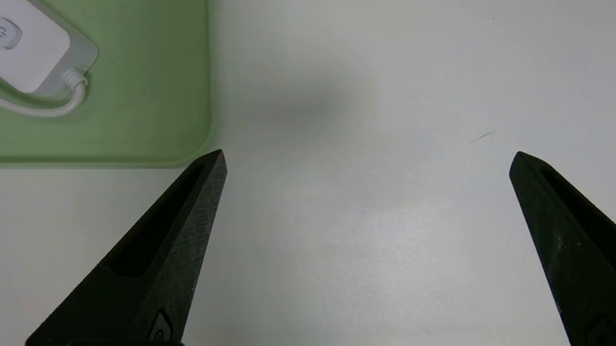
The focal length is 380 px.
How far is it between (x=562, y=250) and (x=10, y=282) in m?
0.35

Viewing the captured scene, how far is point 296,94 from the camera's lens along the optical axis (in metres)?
0.28

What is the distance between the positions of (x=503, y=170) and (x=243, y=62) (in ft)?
0.69

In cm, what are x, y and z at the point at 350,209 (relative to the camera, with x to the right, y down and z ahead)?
(3.3, 2.7, 28.2)

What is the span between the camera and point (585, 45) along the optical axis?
26.8 cm

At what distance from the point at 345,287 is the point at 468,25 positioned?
0.714ft

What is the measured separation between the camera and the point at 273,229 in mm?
284

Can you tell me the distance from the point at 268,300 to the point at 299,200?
82mm

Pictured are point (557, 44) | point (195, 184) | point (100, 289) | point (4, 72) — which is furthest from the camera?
point (557, 44)

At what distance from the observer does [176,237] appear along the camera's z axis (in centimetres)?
9.2

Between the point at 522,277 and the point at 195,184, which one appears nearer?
the point at 195,184

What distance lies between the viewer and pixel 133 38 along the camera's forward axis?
273 millimetres

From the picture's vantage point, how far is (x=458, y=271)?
0.28 meters

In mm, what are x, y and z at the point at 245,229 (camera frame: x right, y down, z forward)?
(-47, 43, 285)

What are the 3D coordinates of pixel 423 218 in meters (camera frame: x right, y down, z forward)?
(0.089, 0.035, 0.281)

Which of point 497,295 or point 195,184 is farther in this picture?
point 497,295

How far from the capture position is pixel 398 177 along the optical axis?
0.28 metres

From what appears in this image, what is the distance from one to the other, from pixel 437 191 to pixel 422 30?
119 mm

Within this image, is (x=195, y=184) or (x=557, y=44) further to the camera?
(x=557, y=44)

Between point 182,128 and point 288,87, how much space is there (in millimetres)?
83

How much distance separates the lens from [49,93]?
0.845ft

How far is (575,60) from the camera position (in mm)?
269

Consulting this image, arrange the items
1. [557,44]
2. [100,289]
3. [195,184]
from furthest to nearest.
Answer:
[557,44] → [195,184] → [100,289]
